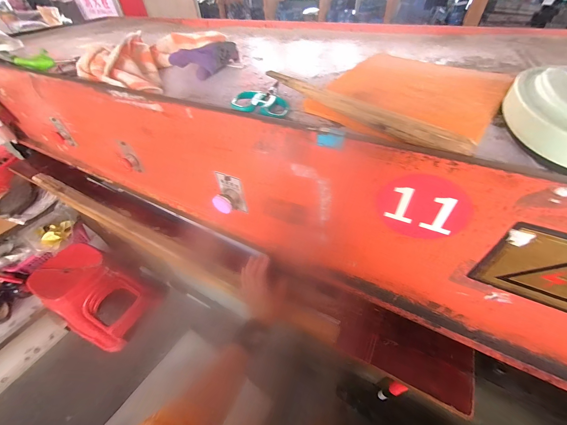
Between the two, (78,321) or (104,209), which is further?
(78,321)

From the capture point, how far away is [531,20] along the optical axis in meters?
1.701

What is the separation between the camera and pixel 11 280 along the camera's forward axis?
1.164 meters

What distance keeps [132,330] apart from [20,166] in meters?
0.960

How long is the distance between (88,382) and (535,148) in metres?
1.864

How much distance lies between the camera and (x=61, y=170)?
90.1 centimetres

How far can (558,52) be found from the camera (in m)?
0.488

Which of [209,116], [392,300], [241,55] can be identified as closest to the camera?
[209,116]

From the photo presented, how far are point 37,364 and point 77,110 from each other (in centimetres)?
152.6

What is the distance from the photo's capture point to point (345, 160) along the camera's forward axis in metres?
0.286

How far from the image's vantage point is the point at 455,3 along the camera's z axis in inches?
76.88

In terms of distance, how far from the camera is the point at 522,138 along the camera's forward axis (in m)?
0.255

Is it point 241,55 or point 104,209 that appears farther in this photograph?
point 104,209

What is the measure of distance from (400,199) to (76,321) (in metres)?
1.502

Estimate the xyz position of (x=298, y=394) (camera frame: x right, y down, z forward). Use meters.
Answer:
(0.072, 0.844, 1.107)

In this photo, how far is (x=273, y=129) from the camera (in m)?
0.309

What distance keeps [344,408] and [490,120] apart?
1.283 meters

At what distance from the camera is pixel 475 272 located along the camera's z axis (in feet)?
0.982

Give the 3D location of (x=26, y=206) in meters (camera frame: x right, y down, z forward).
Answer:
(-1.181, -0.029, 1.096)

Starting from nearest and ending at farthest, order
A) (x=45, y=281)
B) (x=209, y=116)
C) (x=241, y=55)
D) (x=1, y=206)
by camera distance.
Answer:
(x=209, y=116) < (x=241, y=55) < (x=1, y=206) < (x=45, y=281)

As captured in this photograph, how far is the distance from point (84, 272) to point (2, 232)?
0.334 metres

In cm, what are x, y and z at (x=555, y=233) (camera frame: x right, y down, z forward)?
(26.1, 2.0, 22.9)

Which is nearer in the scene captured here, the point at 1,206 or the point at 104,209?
the point at 104,209
